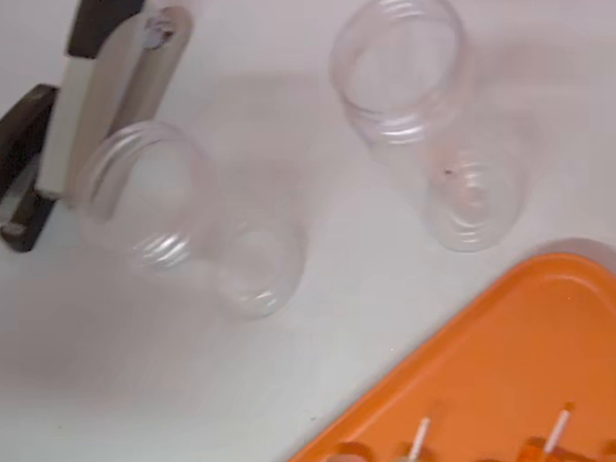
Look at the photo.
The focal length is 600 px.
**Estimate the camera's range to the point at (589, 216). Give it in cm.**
28.4 cm

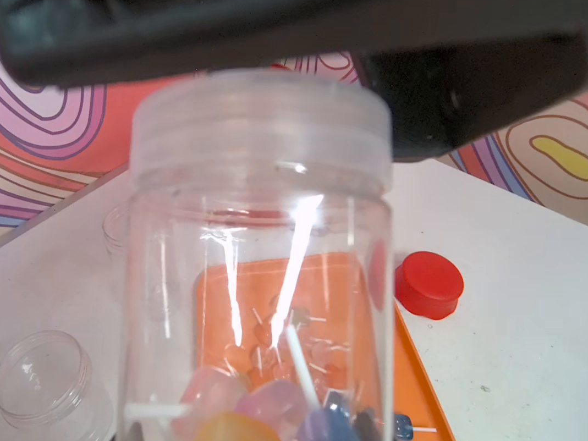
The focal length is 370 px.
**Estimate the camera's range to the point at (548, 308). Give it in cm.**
46.9 cm

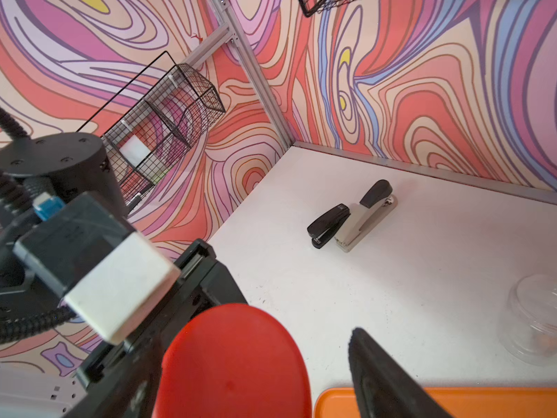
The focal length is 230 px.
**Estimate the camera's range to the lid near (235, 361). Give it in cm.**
9.5 cm

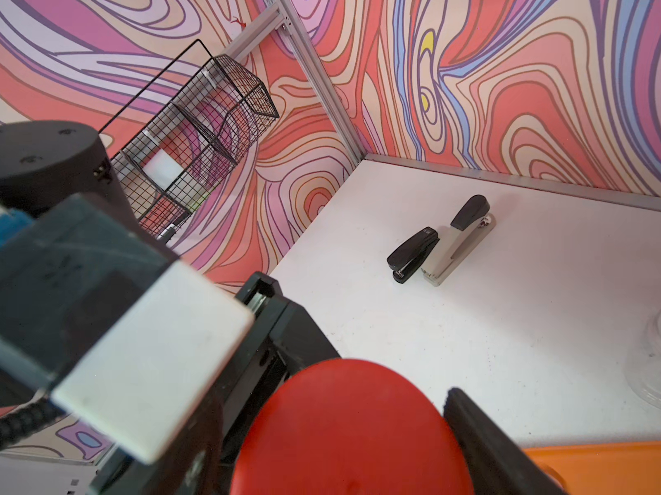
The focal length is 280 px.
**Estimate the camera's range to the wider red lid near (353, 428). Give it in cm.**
8.0 cm

